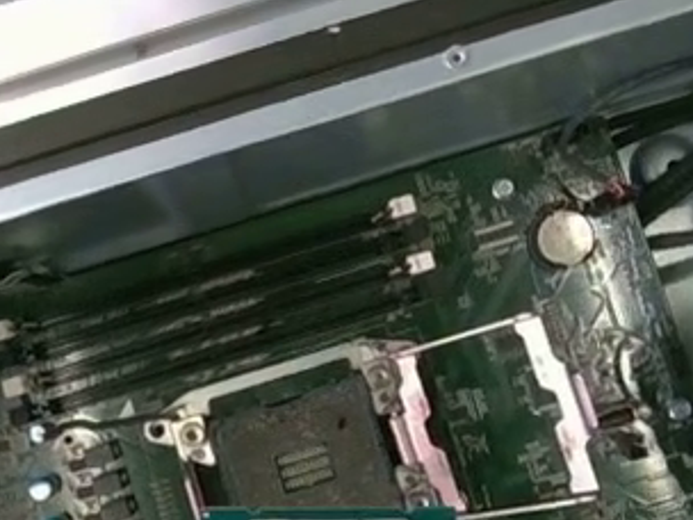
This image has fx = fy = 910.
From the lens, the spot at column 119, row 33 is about 36.0 cm away.
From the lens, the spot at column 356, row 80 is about 18.5 cm away.
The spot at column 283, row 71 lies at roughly 18.4 cm from the camera.
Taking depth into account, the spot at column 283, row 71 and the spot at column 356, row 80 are 1.5 cm apart.
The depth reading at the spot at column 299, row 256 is 32.8 cm.
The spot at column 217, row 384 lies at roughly 32.3 cm from the camera.
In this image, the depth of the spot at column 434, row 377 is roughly 32.9 cm.
